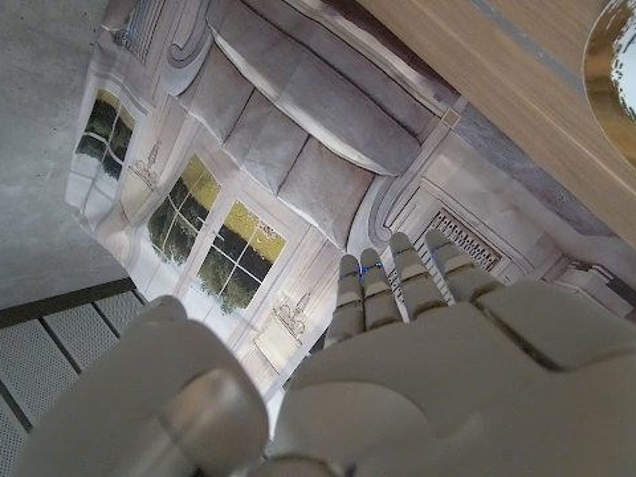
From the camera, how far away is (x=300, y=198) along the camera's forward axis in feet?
2.137

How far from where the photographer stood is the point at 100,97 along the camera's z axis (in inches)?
34.05

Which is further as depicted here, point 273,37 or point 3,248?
point 3,248

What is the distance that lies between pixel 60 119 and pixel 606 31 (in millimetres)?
1204

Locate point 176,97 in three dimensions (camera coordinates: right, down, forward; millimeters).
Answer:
(-350, -324, 776)

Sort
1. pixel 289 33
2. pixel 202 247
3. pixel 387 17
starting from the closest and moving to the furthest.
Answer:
pixel 387 17
pixel 289 33
pixel 202 247

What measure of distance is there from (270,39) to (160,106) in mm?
346

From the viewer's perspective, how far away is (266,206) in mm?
678

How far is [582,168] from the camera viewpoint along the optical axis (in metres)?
0.381

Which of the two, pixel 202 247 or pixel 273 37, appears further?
pixel 202 247

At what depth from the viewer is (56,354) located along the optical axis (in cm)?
123.7

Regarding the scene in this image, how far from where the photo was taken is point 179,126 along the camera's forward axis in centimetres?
78.8

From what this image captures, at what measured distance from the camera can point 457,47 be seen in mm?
393

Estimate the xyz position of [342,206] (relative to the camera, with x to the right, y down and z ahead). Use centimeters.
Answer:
(5.5, -6.3, 62.8)

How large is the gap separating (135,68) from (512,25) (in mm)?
873

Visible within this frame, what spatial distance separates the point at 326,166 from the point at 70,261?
1275mm

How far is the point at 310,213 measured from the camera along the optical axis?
654 millimetres

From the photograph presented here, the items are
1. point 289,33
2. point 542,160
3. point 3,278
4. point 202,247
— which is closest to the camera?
point 542,160

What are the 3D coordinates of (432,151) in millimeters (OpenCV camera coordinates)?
(218, -150, 547)

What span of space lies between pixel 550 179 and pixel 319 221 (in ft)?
1.421

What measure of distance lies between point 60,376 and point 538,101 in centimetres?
165.8

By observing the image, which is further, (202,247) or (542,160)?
(202,247)

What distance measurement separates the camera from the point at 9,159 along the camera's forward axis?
2.986 ft
